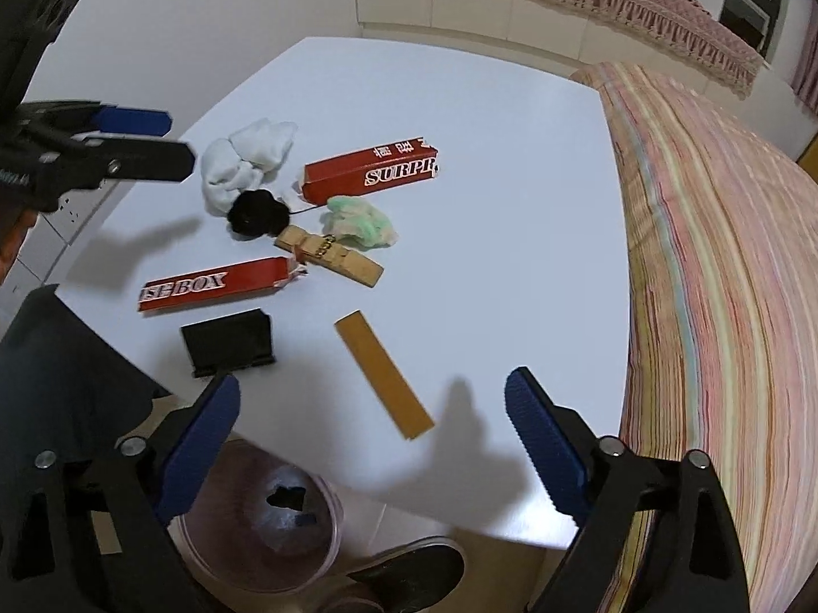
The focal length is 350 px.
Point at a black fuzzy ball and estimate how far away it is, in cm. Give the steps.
Pixel: (254, 214)
Endpoints: (256, 190), (260, 236)
Apparent size = sqrt((260 - 256)**2 + (236 - 190)**2) = 46 px
Real size ~ 2.5 cm
Depth = focal length * real size / apparent size = 350 * 2.5 / 46 = 19.0 cm
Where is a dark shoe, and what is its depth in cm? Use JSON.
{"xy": [409, 578], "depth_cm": 39.3}
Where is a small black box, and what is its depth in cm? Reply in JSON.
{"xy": [238, 341], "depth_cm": 14.5}
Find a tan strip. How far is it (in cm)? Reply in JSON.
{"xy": [371, 356], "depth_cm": 14.7}
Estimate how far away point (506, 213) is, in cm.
18.8
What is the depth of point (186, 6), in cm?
51.6
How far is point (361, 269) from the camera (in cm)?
16.8
